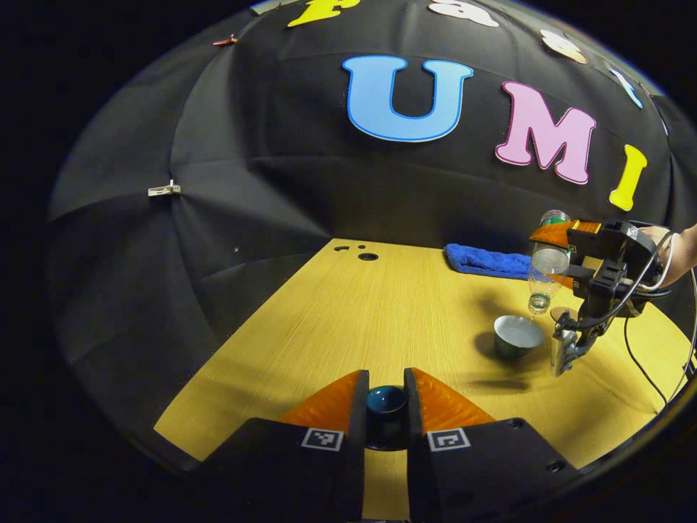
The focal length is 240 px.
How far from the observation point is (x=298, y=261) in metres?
0.818

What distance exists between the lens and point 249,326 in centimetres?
35.9

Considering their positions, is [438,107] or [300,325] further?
[438,107]

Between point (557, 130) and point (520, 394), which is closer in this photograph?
point (520, 394)

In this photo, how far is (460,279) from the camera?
0.534 meters

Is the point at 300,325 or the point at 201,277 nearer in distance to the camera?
the point at 300,325

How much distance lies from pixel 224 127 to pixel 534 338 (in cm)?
93.8

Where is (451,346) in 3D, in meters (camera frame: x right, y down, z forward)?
(0.151, 0.147, 0.309)

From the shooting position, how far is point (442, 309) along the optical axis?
41.3 cm

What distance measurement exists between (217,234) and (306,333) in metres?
0.502

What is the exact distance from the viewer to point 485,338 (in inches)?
12.51

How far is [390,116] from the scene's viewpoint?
48.1cm

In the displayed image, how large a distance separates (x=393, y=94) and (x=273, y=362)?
0.680m

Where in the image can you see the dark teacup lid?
(387, 401)

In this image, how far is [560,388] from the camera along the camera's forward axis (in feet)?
0.554

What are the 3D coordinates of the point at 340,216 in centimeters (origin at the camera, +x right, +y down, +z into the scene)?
(-2.9, -16.0, 72.2)

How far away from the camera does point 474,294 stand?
0.462 meters

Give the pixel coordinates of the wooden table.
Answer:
(367,319)

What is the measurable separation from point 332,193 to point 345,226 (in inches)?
5.08

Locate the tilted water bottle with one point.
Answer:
[545,263]
